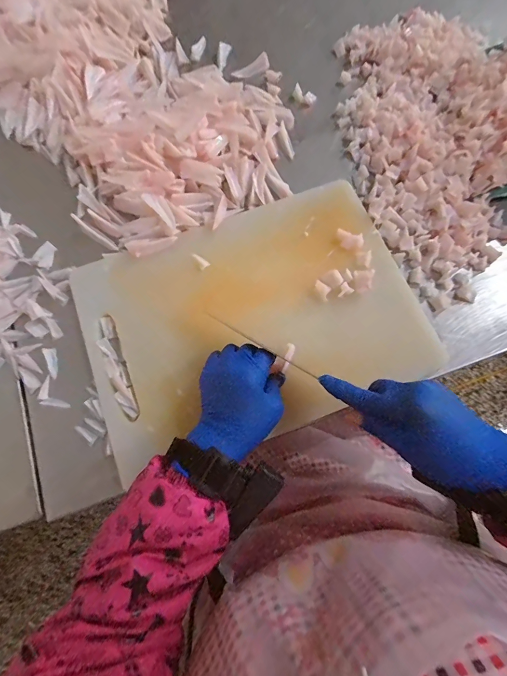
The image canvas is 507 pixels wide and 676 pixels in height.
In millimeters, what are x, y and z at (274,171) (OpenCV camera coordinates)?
(29, -226, 446)

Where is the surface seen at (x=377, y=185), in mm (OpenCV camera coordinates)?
(163, -201, 433)

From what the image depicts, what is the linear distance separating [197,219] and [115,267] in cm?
12.0

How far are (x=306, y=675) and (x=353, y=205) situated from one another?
442mm

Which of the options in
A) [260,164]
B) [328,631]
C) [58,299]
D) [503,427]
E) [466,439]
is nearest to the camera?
[328,631]

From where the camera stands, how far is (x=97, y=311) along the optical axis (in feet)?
1.285

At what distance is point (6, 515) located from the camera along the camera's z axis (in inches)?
15.78

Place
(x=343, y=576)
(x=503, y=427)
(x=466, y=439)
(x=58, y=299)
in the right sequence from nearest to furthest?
(x=343, y=576) < (x=466, y=439) < (x=58, y=299) < (x=503, y=427)

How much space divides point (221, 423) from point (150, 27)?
0.621 meters

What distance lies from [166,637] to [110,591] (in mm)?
67

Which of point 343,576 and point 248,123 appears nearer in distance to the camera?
point 343,576

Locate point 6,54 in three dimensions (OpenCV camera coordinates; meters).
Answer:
(-0.358, -0.411, 0.474)

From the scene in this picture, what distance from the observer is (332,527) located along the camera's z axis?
12.87 inches

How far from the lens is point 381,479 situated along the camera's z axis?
380mm

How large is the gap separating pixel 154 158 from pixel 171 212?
83mm

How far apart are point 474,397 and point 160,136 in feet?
4.241

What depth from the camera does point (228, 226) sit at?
1.371ft

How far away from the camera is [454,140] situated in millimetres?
435

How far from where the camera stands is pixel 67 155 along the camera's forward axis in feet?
1.500

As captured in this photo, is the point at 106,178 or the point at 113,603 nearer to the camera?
the point at 113,603

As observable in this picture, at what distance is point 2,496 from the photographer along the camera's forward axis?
40.7cm

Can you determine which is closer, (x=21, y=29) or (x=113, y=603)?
(x=113, y=603)

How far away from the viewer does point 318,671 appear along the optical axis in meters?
0.169
